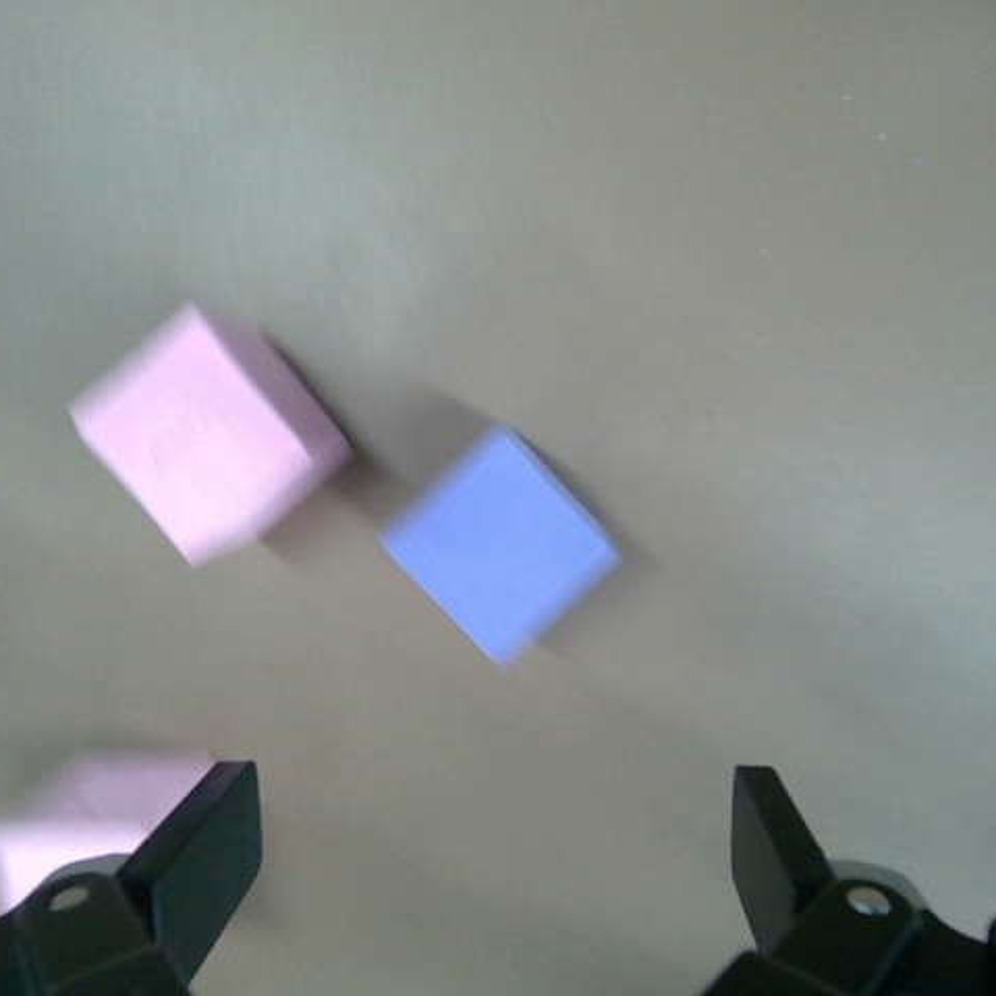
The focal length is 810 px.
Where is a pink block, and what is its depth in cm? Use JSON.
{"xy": [204, 424], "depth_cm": 28.3}
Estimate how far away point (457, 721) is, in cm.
36.1
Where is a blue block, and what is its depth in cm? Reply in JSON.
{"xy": [494, 540], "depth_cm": 28.7}
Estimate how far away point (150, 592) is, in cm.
35.3
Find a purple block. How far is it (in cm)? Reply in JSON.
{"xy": [98, 808], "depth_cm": 32.0}
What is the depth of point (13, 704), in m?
0.361
